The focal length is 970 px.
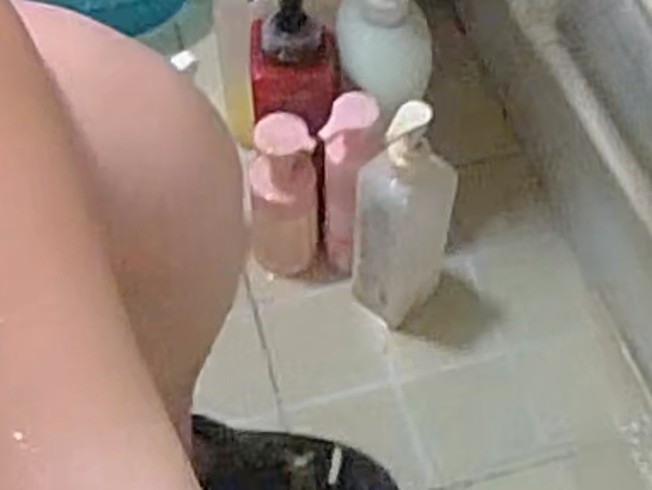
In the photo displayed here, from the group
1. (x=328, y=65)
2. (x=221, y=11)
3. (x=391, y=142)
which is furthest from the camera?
(x=221, y=11)

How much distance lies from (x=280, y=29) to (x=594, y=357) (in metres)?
0.376

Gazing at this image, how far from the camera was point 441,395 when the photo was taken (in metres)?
0.815

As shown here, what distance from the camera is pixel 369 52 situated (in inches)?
29.30

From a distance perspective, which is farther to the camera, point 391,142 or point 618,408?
point 618,408

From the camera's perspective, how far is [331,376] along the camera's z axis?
825 mm

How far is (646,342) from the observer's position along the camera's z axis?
31.88 inches

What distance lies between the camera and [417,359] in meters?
0.833

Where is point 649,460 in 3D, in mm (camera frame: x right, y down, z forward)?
(257, 171, 772)

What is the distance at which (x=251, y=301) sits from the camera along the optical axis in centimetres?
84.6

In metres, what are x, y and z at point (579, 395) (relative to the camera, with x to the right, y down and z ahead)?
(0.209, 0.124, 0.801)

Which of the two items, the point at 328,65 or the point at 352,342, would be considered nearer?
the point at 328,65

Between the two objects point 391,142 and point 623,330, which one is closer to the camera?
point 391,142

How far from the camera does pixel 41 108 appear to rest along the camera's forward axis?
283mm

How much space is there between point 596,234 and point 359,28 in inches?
11.26

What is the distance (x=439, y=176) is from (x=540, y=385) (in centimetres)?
22.0

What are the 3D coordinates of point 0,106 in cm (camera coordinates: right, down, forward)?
(-9.3, -4.0, 27.6)

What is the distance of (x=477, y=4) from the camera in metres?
0.880

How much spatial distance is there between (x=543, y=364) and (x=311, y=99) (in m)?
0.297

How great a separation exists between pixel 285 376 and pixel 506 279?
0.213 meters

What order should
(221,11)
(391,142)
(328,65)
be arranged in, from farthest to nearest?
(221,11) → (328,65) → (391,142)

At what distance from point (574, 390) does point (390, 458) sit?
164 mm

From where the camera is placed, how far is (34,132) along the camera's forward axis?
0.279 metres
